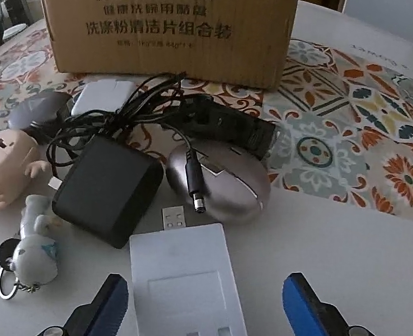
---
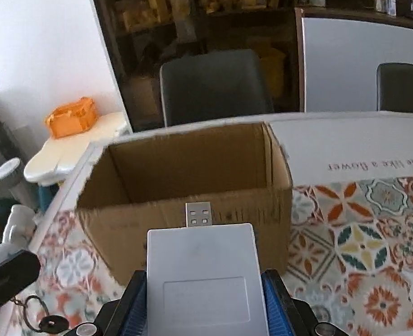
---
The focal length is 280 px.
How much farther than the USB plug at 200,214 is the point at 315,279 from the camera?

0.189 meters

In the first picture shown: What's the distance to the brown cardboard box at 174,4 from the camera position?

0.196 meters

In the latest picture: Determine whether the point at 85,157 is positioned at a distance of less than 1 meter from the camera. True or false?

True

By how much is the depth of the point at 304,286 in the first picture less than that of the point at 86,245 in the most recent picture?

0.352 meters

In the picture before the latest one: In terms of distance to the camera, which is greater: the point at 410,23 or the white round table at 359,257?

The point at 410,23

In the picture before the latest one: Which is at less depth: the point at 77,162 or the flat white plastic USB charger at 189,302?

The flat white plastic USB charger at 189,302

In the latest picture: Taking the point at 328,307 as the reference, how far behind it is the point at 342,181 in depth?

0.183 meters

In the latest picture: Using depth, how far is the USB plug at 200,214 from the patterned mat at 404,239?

0.382 meters

